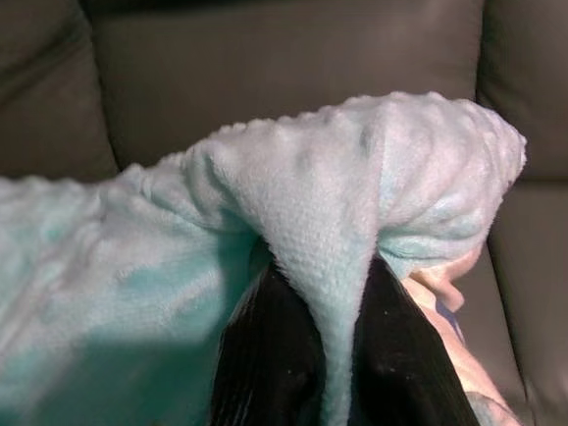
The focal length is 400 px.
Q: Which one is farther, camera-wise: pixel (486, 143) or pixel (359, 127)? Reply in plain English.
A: Looks like pixel (486, 143).
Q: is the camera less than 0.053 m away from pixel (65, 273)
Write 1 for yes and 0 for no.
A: 0
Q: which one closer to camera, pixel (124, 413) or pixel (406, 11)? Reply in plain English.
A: Pixel (124, 413) is closer.
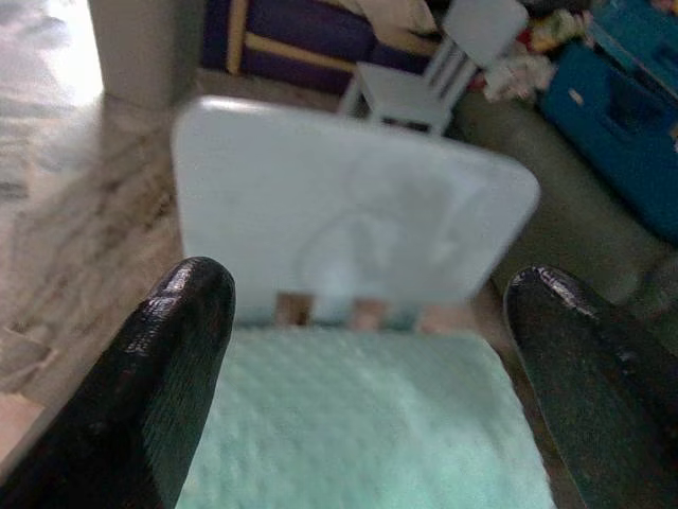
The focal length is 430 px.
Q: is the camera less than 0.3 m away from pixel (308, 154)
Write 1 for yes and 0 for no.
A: 0
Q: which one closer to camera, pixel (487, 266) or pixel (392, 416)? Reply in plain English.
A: Pixel (392, 416) is closer.
